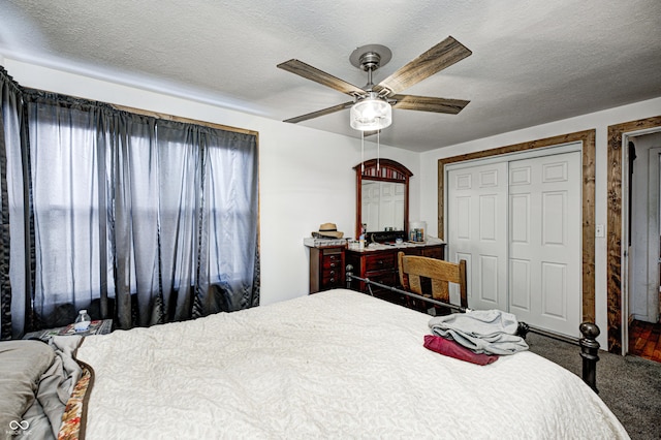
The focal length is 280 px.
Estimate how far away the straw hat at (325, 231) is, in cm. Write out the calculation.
Edge pixels: (311, 233), (343, 233)
Actual size ≈ 39.5 cm
Size in pixels = 343 - 311 = 32 px
Depth = focal length * actual size / size in pixels = 280 * 39.5 / 32 = 345.6 cm
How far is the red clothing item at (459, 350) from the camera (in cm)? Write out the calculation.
Edge pixels: (423, 338), (493, 362)
Actual size ≈ 34.4 cm
Size in pixels = sqrt((493 - 423)^2 + (362 - 338)^2) = 74 px
Depth = focal length * actual size / size in pixels = 280 * 34.4 / 74 = 130.2 cm
